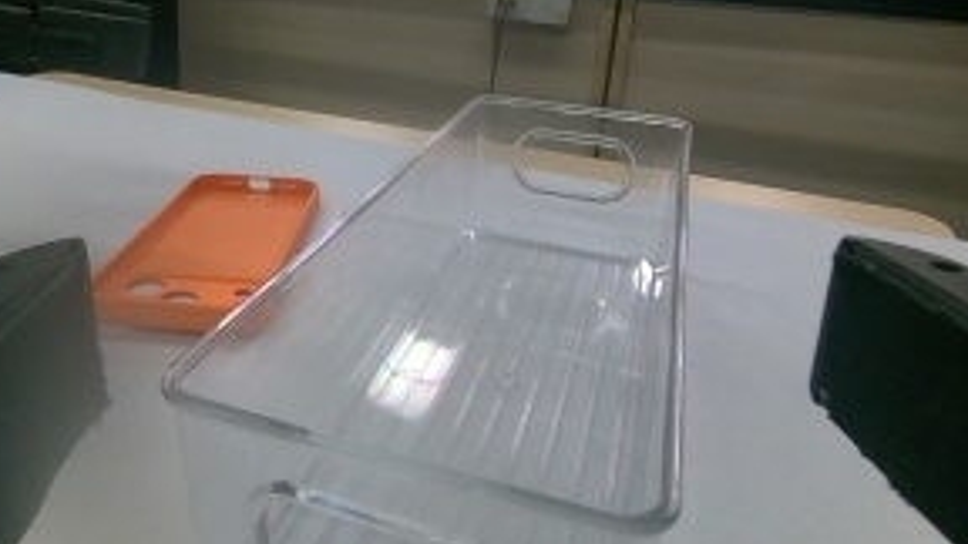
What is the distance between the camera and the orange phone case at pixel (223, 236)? Estimated at 0.374 metres.
